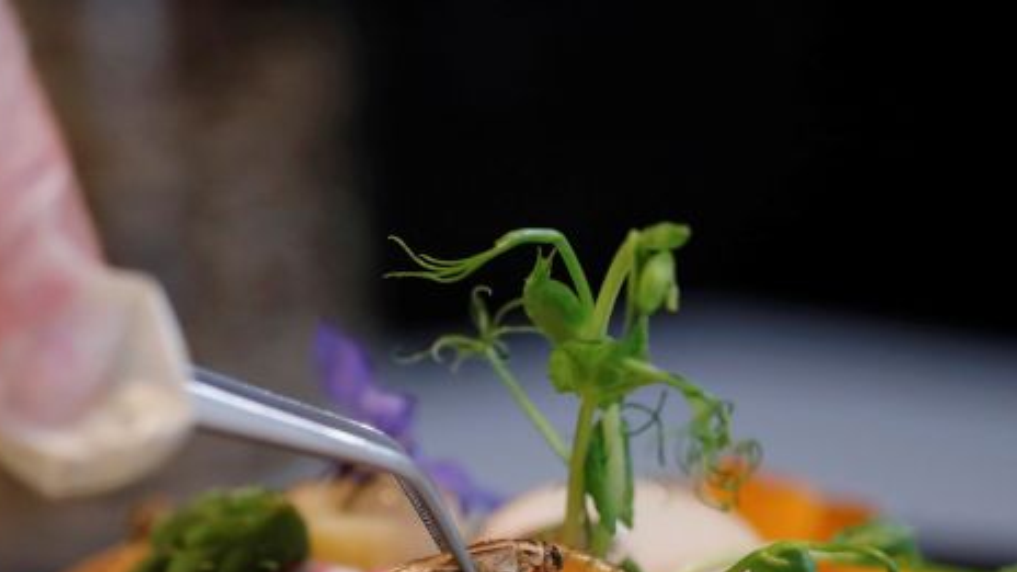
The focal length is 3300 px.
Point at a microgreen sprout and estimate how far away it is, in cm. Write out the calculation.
Location: (597, 364)
Endpoints: (509, 233), (720, 500)
Apparent size = √((720 − 509)² + (500 − 233)²) = 340 px
Real size ≈ 2.8 cm
Distance = focal length × real size / apparent size = 3300 × 2.8 / 340 = 27.2 cm
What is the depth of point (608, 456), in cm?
28.0
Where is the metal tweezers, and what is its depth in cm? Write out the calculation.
Location: (327, 445)
Endpoints: (191, 373), (476, 568)
Apparent size = √((476 − 191)² + (568 − 373)²) = 345 px
Real size ≈ 2.7 cm
Distance = focal length × real size / apparent size = 3300 × 2.7 / 345 = 25.8 cm
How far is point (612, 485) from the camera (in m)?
0.281
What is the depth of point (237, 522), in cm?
30.5
